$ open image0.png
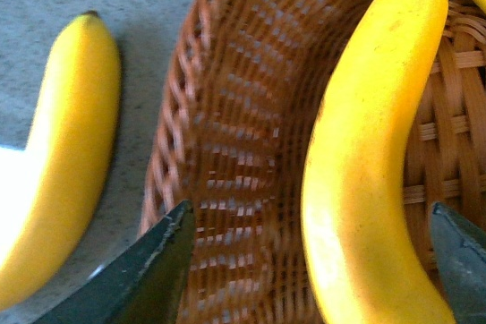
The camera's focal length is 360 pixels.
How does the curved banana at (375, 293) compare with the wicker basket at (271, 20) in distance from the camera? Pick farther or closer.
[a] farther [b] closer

b

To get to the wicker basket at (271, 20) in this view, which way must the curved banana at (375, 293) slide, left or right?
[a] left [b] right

a

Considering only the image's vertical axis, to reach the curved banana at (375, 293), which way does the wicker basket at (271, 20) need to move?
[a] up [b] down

b

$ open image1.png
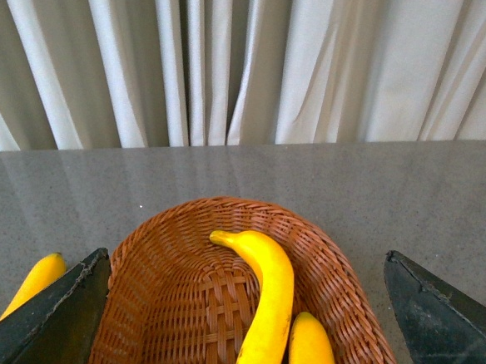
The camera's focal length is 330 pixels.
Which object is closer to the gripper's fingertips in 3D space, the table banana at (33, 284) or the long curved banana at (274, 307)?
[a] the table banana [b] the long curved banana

b

